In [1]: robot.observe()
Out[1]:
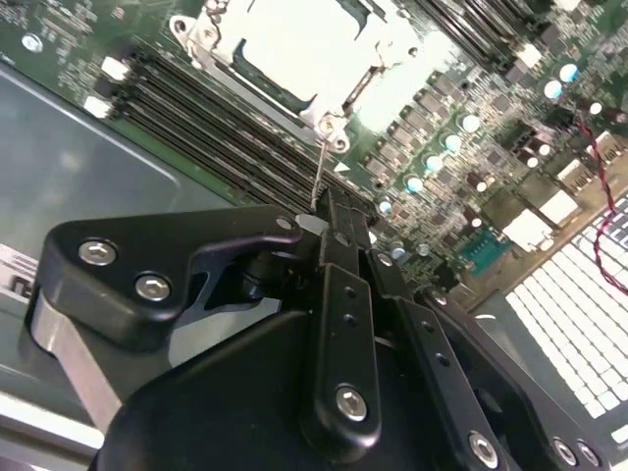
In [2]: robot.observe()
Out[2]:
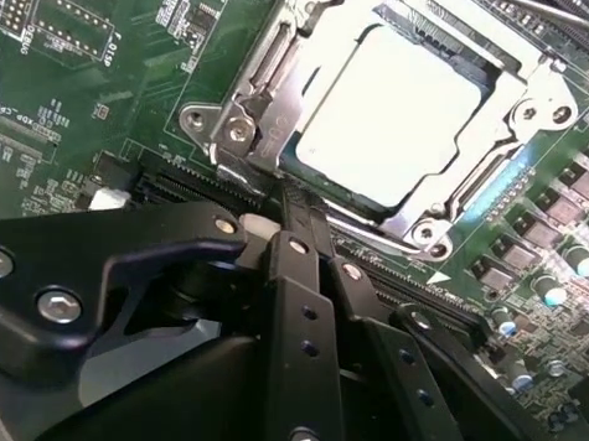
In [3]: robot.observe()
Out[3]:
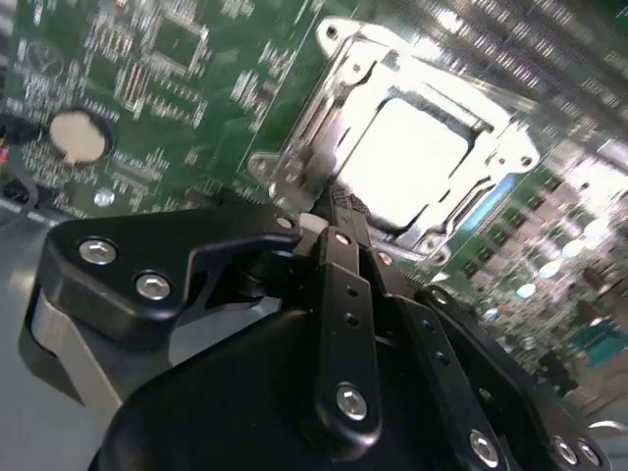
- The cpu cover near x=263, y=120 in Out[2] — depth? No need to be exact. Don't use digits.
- Fourteen centimetres.
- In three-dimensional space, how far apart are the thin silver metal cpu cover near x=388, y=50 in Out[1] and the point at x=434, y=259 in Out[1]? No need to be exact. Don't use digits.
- Thirteen centimetres.
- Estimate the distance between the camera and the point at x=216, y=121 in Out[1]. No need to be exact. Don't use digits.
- Twenty centimetres.
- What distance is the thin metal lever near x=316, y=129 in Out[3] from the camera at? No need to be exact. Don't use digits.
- Fifteen centimetres.
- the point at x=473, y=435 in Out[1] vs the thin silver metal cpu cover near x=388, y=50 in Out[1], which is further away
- The thin silver metal cpu cover near x=388, y=50 in Out[1].
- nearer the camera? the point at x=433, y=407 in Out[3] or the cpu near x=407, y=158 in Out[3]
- The point at x=433, y=407 in Out[3].
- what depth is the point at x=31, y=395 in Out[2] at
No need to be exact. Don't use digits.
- Six centimetres.
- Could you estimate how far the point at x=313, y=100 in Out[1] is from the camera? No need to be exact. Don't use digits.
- Nineteen centimetres.
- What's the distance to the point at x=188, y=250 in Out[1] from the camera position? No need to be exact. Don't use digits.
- Eight centimetres.
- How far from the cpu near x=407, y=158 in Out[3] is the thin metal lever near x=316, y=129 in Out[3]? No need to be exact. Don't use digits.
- Four centimetres.
